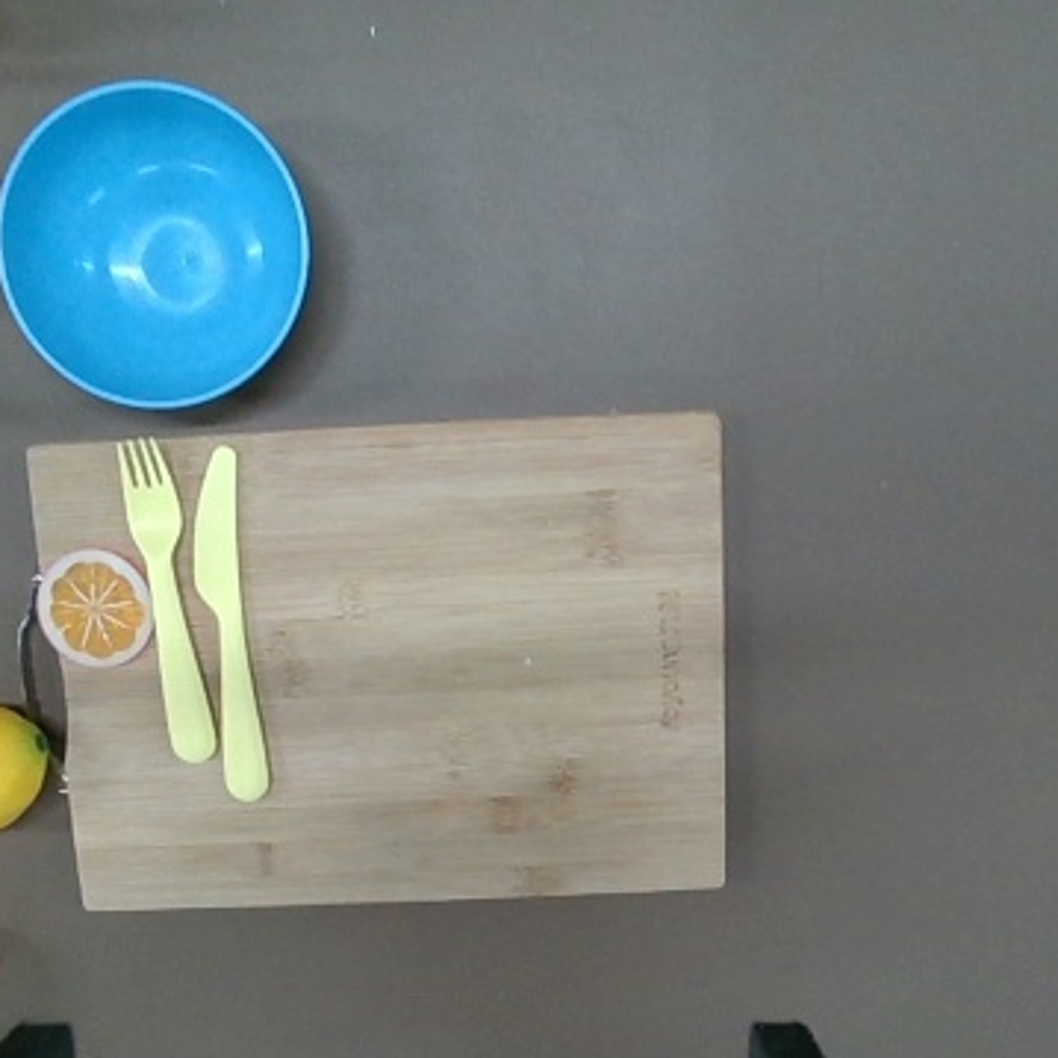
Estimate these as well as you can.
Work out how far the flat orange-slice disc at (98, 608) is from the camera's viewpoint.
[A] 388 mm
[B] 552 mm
[B] 552 mm
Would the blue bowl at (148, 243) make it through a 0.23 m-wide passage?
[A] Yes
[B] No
[A] Yes
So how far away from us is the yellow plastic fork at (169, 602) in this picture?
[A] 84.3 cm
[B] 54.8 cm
[B] 54.8 cm
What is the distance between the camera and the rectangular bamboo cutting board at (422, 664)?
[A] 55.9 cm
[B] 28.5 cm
[A] 55.9 cm
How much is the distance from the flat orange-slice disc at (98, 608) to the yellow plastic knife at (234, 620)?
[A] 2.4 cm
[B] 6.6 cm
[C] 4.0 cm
[B] 6.6 cm
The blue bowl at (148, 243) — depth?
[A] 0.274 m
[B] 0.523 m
[B] 0.523 m
